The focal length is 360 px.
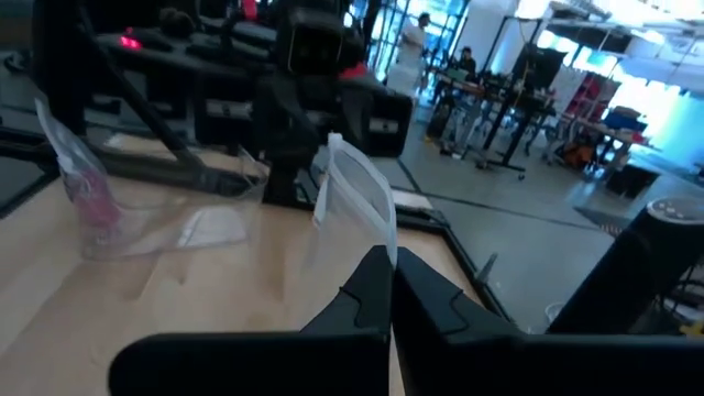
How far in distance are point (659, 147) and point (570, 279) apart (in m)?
3.669

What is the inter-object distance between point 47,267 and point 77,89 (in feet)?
0.963

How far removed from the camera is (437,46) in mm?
4971

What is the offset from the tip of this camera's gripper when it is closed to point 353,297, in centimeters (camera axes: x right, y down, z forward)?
(-1.1, 0.1, -3.8)

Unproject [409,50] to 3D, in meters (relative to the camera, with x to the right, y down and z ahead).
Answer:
(0.597, -1.640, 3.880)

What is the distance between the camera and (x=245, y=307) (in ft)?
1.489

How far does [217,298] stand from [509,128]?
5.284 meters

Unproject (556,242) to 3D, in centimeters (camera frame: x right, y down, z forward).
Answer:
(180.9, 38.1, 319.1)

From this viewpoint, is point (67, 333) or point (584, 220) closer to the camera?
point (67, 333)

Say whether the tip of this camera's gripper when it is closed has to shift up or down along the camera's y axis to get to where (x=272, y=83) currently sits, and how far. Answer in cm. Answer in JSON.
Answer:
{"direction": "up", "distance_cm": 10.9}

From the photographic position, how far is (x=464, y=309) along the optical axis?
0.066 meters

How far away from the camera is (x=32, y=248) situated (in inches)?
17.09

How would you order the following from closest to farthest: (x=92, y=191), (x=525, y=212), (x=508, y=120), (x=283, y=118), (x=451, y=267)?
(x=283, y=118)
(x=92, y=191)
(x=451, y=267)
(x=525, y=212)
(x=508, y=120)

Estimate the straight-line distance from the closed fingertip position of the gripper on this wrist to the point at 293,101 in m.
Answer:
0.196

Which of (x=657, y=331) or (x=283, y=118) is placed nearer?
(x=283, y=118)

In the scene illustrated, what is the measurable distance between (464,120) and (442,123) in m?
0.299

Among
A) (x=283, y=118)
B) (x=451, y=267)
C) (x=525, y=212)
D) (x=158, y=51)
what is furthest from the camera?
(x=525, y=212)

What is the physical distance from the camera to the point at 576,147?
5.337m

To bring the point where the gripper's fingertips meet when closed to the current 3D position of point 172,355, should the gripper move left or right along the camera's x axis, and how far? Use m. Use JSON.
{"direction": "left", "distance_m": 0.029}

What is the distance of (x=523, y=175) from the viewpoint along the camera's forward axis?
15.914 feet

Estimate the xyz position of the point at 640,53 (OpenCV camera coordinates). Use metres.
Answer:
(4.091, -2.105, 5.050)

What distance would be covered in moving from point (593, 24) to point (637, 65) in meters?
0.858

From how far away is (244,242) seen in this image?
1.855 feet

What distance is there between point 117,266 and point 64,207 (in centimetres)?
15.6

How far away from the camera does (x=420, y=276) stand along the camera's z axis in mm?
82

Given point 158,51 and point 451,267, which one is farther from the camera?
point 158,51

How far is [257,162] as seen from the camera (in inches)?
30.78
